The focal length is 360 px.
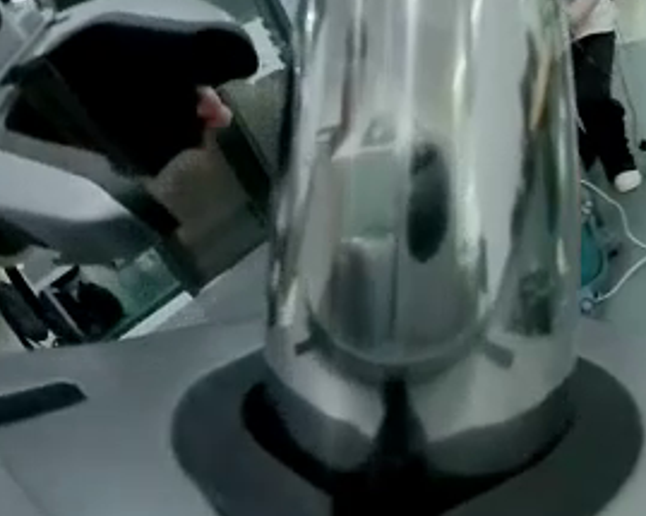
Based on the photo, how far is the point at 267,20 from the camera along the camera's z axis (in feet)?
8.456

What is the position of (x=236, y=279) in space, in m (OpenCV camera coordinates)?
(-0.610, 0.164, 2.764)

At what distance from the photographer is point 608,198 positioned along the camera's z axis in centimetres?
121.1

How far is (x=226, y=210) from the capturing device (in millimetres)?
2869

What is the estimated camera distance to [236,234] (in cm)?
295.3

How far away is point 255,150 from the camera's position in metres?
2.838

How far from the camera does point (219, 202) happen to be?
283.4 centimetres

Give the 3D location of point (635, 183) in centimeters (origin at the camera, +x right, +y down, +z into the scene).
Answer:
(128.3, -20.8, 116.5)

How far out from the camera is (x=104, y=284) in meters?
2.660

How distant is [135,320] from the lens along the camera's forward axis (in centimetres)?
278.4

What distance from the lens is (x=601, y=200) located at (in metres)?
1.239
